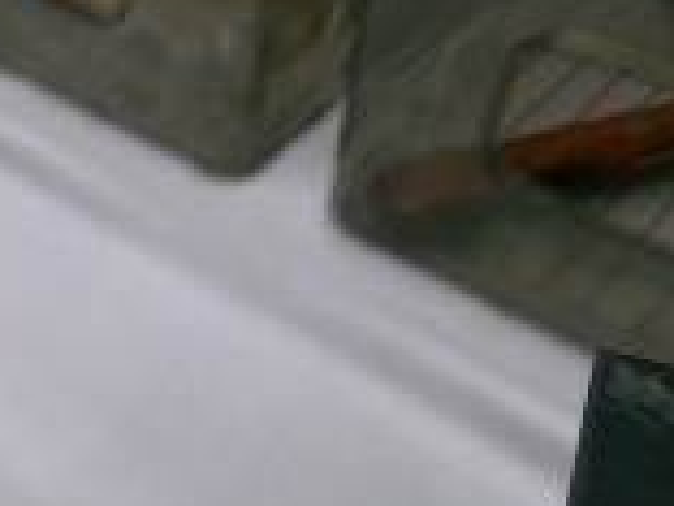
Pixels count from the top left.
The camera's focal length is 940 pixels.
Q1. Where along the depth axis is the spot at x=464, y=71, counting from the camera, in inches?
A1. 7.2 in

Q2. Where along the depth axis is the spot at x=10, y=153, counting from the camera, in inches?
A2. 9.2 in

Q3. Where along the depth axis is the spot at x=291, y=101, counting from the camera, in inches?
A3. 9.3 in

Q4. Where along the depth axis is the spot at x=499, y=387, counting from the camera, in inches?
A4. 7.6 in

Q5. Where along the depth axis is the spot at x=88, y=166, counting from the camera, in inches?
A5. 9.1 in

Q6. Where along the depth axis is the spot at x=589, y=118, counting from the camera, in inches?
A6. 10.2 in

